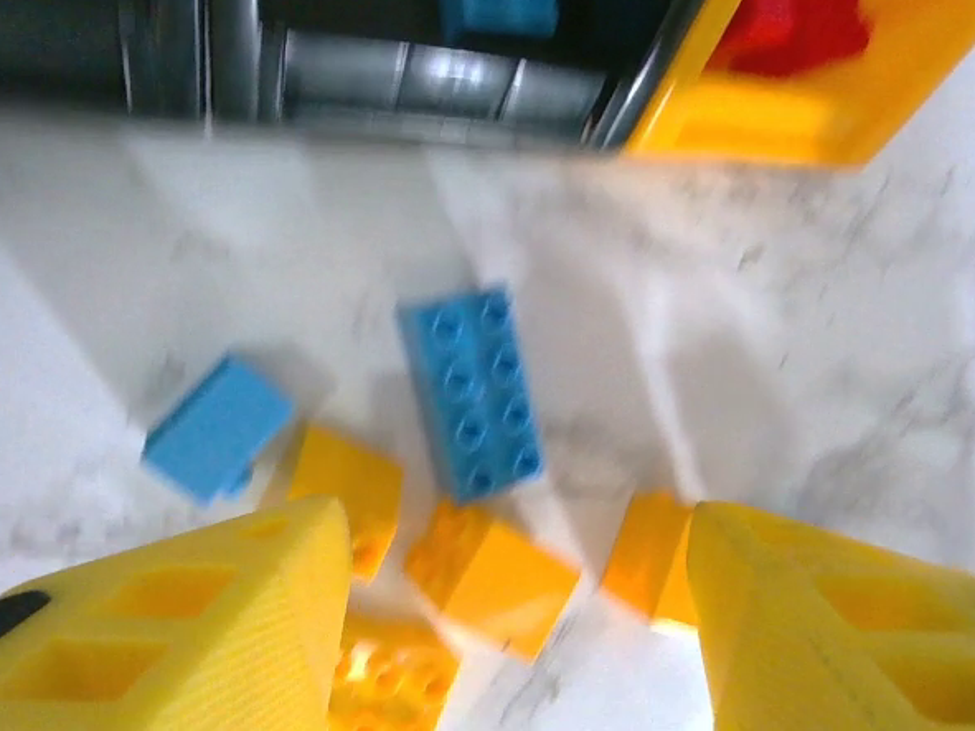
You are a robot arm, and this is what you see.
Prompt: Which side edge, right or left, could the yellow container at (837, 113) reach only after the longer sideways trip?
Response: left

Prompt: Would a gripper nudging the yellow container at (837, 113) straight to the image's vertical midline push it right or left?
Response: left

